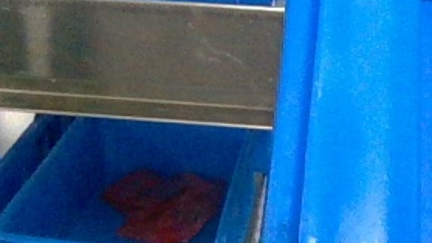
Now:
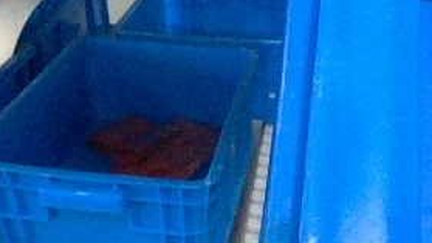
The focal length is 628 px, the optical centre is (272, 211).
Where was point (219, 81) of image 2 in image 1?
[222, 140]
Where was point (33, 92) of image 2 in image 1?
[54, 160]
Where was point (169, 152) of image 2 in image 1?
[177, 209]
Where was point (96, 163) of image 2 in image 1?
[110, 219]
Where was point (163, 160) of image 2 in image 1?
[171, 217]
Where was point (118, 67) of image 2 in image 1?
[129, 128]
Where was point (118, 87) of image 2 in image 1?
[129, 146]
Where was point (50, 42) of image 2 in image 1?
hidden
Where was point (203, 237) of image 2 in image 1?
out of view
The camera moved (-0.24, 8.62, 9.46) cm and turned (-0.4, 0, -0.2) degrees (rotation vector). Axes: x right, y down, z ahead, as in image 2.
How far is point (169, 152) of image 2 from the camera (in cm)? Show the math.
Match in image 1: (177, 209)
Lens distortion: small
Without the rotation = (177, 209) rotated by (0.4, 0, 0.2) degrees = (177, 204)
Shift in y = 204 - 152 = 52 px
Pixels from centre = 204 - 211 = -7 px
Depth = (focal length × move down - pixels from centre × move ahead) / shift = (628 × 8.62 - (-7) × 9.46) / 52 = (5413.36 - (-66.22)) / 52 = 5479.58 / 52 = 105.4 cm
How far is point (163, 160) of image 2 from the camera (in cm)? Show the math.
Match in image 1: (171, 217)
Lens distortion: small
Without the rotation = (171, 217) rotated by (0.4, 0, 0.2) degrees = (171, 212)
Shift in y = 212 - 160 = 52 px
Pixels from centre = 212 - 211 = 1 px
Depth = (focal length × move down - pixels from centre × move ahead) / shift = (628 × 8.62 - 1 × 9.46) / 52 = (5413.36 - 9.46) / 52 = 5403.9 / 52 = 103.9 cm
